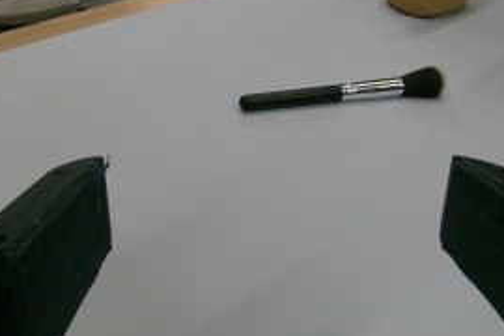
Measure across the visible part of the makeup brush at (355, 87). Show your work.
Physical size ≈ 14.4 cm
Endpoints: (242, 96), (444, 81)
Size in pixels = √((444 − 242)² + (96 − 81)²) = 203 px
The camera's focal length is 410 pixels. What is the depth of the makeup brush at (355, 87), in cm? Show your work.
Distance from the camera = focal length × physical size ÷ size in pixels = 410 × 14.4 ÷ 203 = 29.1 cm
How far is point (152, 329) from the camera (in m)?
0.181
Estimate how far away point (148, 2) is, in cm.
49.6
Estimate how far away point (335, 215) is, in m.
0.223
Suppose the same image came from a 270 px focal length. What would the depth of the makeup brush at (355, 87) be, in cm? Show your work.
Distance from the camera = focal length × physical size ÷ size in pixels = 270 × 14.4 ÷ 203 = 19.2 cm
